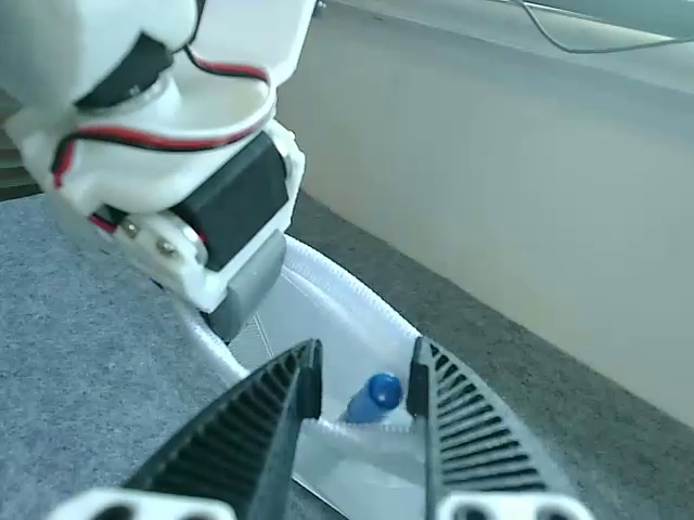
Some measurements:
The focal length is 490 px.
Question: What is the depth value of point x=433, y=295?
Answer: 49.5 cm

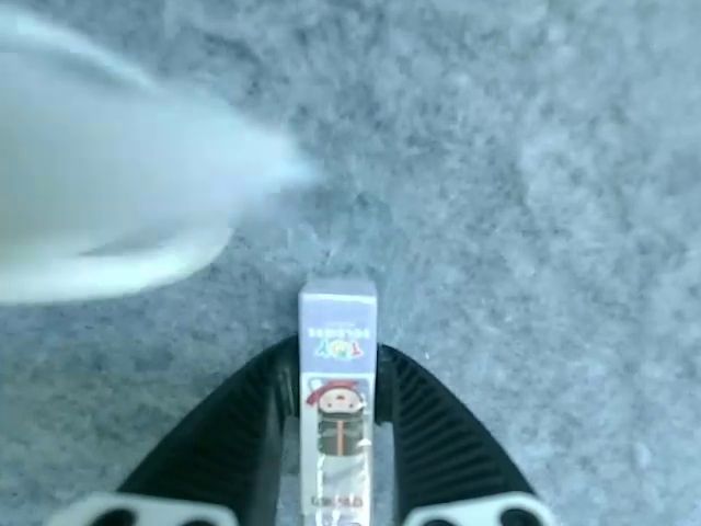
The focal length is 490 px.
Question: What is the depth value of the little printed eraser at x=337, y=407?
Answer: 11.0 cm

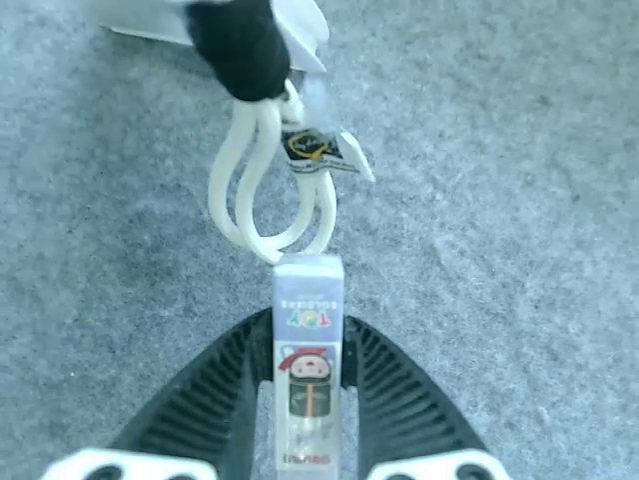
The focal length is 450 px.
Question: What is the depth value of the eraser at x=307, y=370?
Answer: 11.4 cm

